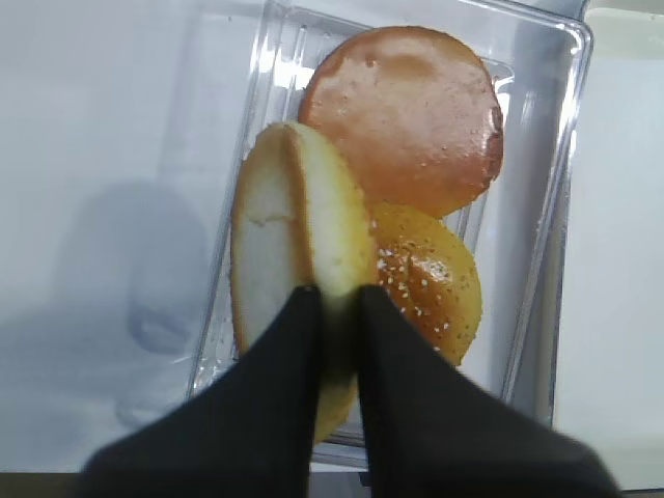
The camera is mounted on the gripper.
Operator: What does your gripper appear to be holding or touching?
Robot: A long, pale bread roll
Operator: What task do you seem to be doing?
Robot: I seem to be picking up or placing a piece of bread at a clear tray.
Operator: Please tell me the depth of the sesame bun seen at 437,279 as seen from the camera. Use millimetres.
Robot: about 209 millimetres
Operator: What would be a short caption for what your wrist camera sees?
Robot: Bread items in a clear tray
